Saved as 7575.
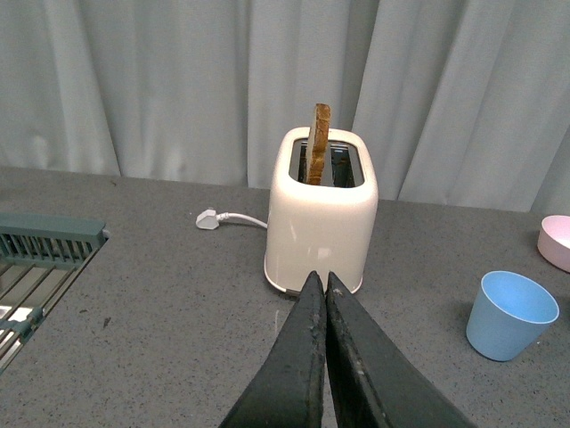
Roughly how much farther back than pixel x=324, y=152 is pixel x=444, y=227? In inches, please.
~10.4 in.
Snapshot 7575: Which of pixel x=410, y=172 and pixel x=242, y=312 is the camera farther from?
Pixel x=410, y=172.
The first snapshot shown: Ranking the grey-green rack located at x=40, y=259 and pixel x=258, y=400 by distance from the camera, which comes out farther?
The grey-green rack located at x=40, y=259.
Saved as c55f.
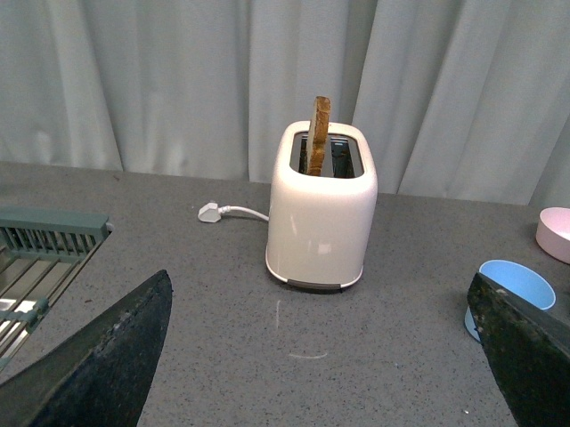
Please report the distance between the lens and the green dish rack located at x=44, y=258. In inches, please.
~23.5 in.
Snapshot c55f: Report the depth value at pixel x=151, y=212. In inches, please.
~24.8 in.
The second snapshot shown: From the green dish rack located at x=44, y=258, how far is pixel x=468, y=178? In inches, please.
~31.2 in.
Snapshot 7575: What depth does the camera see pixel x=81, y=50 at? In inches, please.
~23.6 in.
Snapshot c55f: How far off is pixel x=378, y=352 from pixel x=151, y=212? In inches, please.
~17.4 in.
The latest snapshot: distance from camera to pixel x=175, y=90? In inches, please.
~25.9 in.
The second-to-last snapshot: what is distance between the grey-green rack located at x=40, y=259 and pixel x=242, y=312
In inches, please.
~15.4 in.
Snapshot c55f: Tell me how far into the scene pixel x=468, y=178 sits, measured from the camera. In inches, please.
~27.6 in.
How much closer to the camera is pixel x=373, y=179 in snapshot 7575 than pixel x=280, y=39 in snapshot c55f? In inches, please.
6.1 in.
